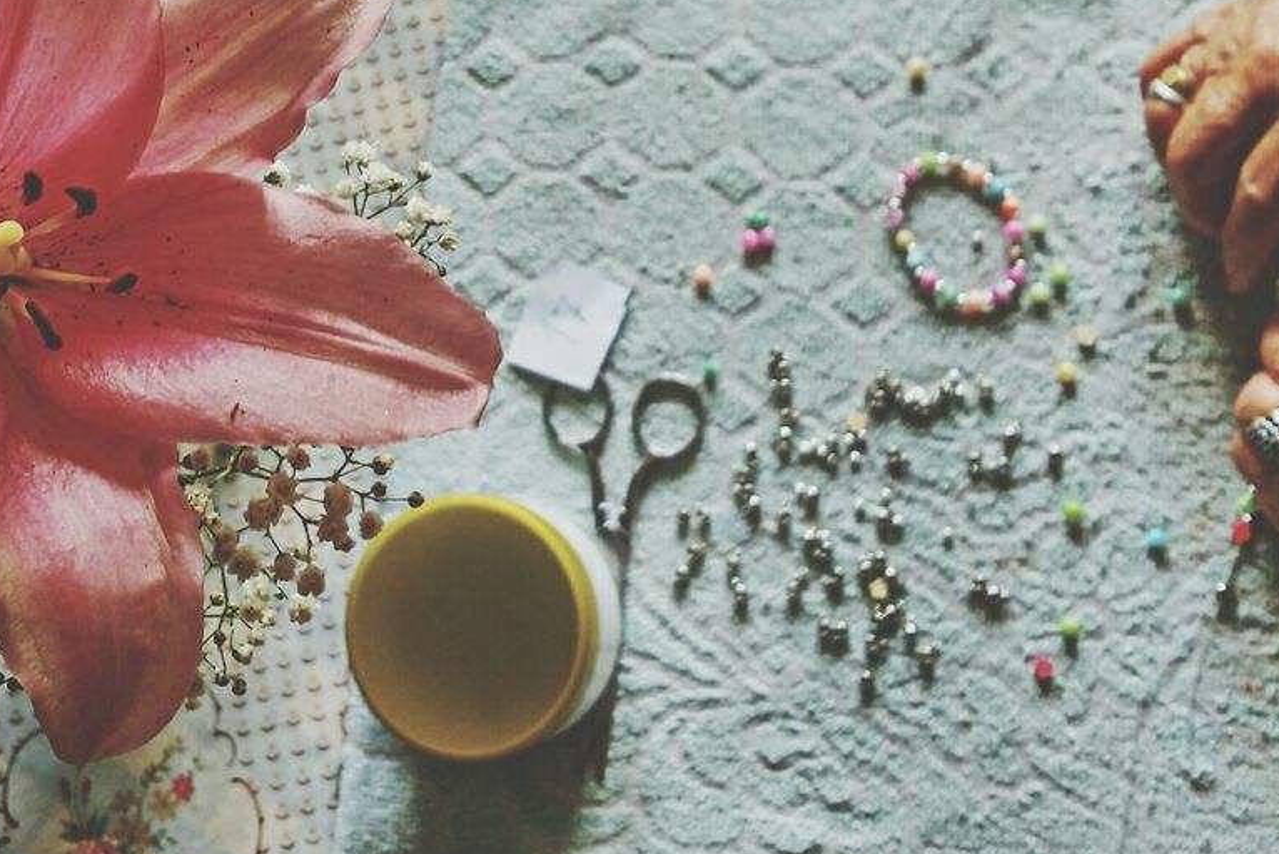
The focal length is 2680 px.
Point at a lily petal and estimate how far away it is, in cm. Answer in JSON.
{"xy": [252, 323], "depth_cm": 53.0}
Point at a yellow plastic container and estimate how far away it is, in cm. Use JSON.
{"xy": [481, 627], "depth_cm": 73.0}
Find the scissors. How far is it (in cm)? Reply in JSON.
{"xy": [631, 497], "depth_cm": 76.9}
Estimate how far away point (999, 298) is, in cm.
77.3
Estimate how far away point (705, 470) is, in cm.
77.0
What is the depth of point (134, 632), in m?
0.512
